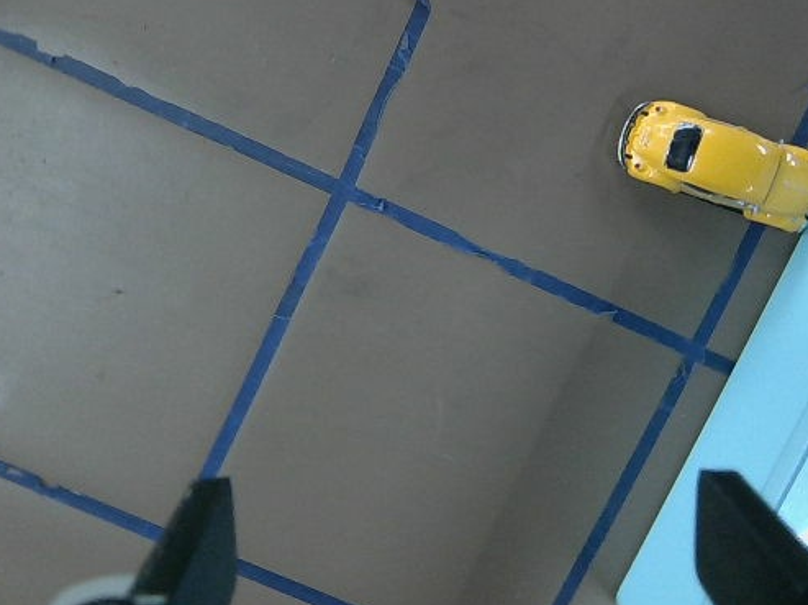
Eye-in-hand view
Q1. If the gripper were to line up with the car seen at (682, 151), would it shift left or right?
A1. right

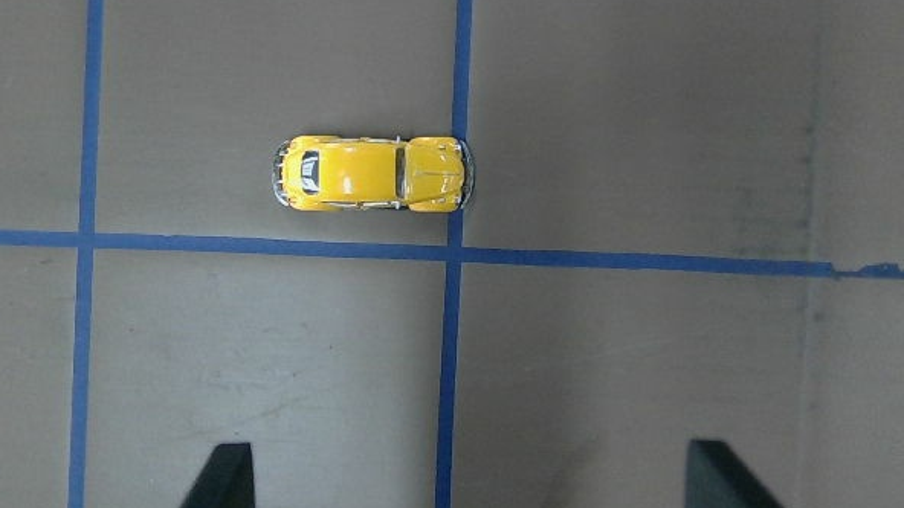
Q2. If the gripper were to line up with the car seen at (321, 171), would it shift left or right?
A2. left

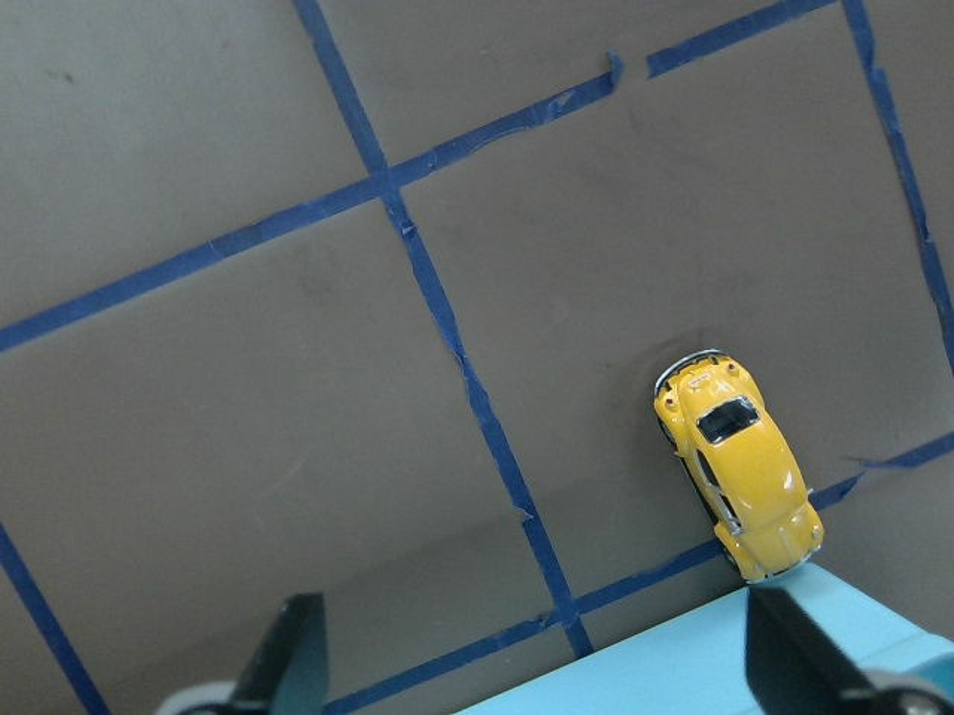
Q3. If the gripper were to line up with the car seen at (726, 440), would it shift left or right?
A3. right

